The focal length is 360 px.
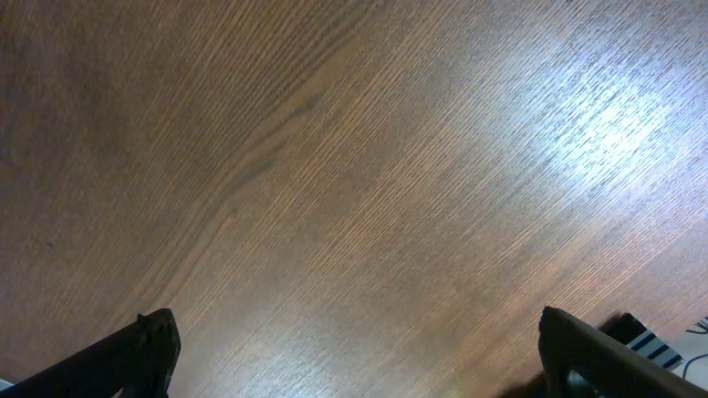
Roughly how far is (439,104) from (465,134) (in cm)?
2.8

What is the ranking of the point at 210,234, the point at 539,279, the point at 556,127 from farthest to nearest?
the point at 539,279
the point at 210,234
the point at 556,127

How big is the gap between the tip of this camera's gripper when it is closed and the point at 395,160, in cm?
16.6

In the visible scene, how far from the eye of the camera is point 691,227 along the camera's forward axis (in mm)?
277

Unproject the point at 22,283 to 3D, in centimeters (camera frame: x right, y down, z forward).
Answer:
(-25.3, 6.6, 27.4)

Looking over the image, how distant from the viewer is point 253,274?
0.913 ft

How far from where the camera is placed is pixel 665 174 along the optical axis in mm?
258

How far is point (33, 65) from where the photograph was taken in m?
0.215

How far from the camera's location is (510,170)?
25.3 cm

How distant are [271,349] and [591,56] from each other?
0.323m

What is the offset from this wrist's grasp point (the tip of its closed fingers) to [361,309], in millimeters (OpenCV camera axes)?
(9, 57, 200)

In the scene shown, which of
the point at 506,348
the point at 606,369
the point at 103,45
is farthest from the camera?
the point at 506,348

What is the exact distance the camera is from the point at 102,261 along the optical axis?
10.59 inches

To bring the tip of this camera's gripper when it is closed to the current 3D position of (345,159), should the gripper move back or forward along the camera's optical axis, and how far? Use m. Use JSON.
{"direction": "forward", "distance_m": 0.150}

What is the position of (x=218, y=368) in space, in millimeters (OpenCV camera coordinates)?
(-117, 151, 315)

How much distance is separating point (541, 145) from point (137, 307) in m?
0.330

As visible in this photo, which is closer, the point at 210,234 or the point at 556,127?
the point at 556,127

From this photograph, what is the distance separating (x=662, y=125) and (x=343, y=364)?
305 millimetres

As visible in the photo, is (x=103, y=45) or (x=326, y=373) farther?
(x=326, y=373)

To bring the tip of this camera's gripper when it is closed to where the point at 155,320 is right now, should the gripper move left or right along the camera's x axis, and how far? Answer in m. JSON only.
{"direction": "left", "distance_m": 0.048}

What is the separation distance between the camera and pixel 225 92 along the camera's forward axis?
0.738 ft

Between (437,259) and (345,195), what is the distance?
0.090 meters

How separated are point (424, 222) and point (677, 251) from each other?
21.0 cm

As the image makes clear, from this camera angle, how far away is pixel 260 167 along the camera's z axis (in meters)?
0.245

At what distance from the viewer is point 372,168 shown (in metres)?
0.248

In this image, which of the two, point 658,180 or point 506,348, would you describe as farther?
point 506,348

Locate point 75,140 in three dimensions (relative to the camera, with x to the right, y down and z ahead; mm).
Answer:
(-180, -37, 233)
